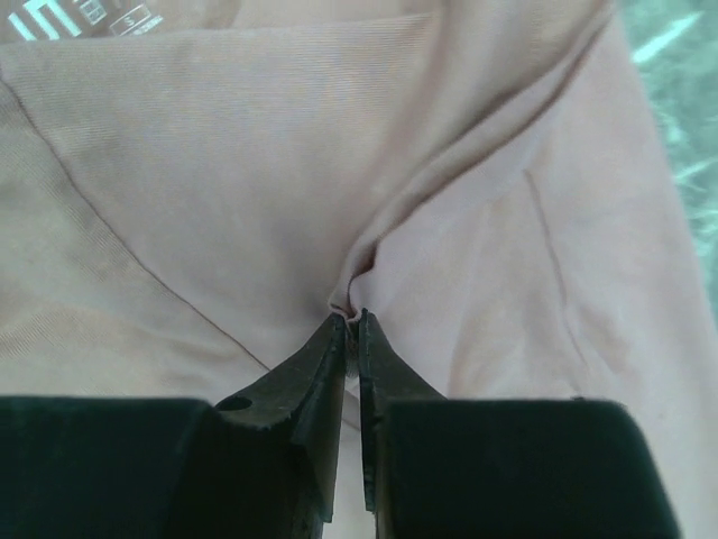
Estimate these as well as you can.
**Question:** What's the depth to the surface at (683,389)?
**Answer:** 9.7 inches.

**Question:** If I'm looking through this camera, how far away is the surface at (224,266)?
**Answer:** 5.8 inches.

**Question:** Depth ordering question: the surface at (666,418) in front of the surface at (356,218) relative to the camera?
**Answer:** No.

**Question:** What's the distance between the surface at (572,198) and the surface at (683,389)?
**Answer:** 6.1 inches.

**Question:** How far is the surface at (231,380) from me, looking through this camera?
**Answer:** 6.5 inches.

